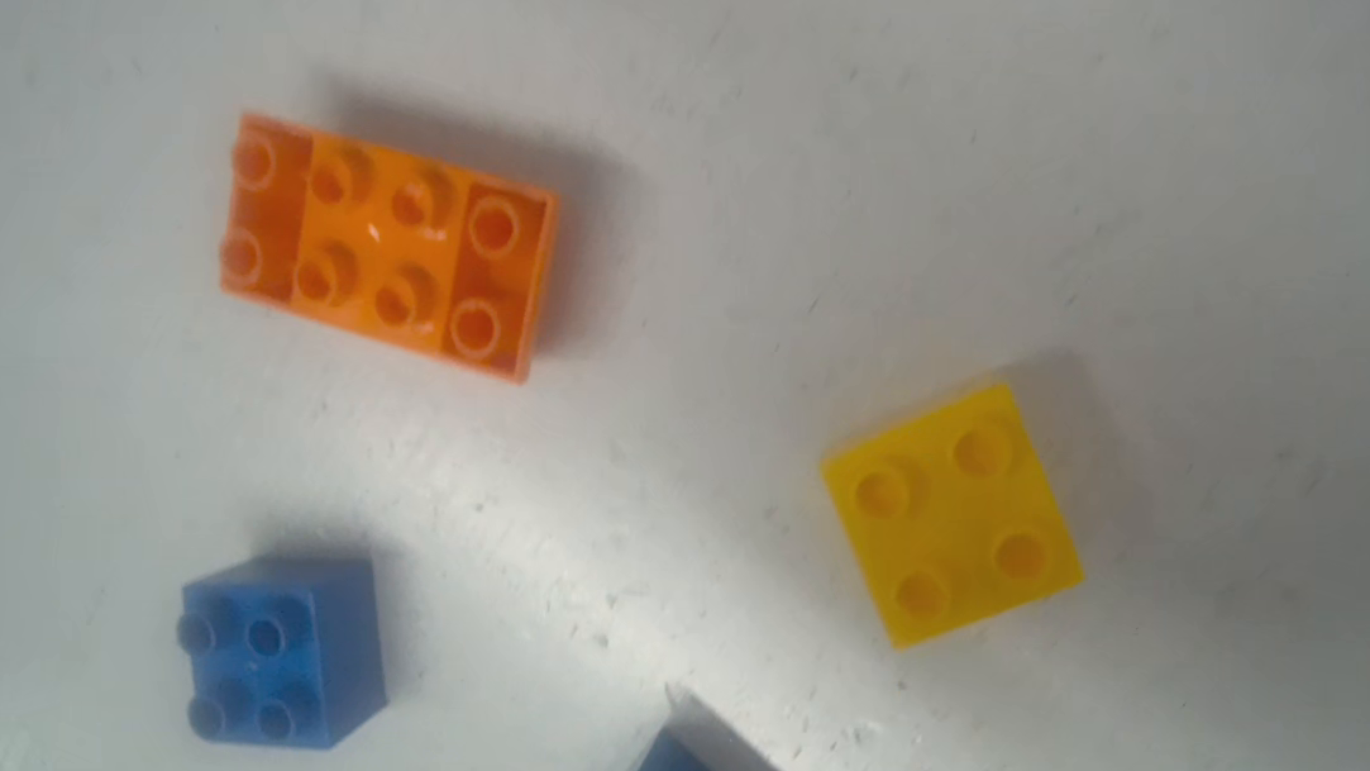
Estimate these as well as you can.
If the picture were mirrored horizontally, on which side of the small yellow square at pixel (945, 500) would the orange oblong brick at pixel (388, 242) show up, right or left?
Right
Suppose the small yellow square at pixel (945, 500) is dragged straight away from the orange oblong brick at pixel (388, 242). Which way does it move in the camera's view, right or left?
Right
If the picture loses rows of pixels from its bottom, does the small yellow square at pixel (945, 500) outlast the small blue brick at pixel (278, 622)?
Yes
